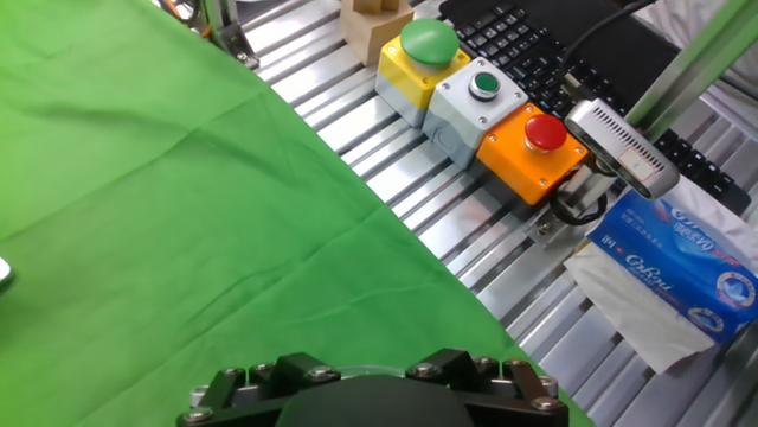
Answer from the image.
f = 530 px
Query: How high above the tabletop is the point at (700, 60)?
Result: approx. 0.234 m
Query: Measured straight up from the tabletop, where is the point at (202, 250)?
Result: approx. 0.000 m
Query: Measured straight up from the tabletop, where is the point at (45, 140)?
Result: approx. 0.000 m
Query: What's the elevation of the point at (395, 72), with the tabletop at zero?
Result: approx. 0.053 m
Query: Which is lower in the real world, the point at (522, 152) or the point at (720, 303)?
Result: the point at (522, 152)
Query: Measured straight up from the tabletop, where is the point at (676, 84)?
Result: approx. 0.210 m
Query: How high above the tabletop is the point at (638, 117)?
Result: approx. 0.169 m
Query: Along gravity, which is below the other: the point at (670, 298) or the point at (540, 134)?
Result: the point at (670, 298)
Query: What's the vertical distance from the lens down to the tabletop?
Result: approx. 0.473 m
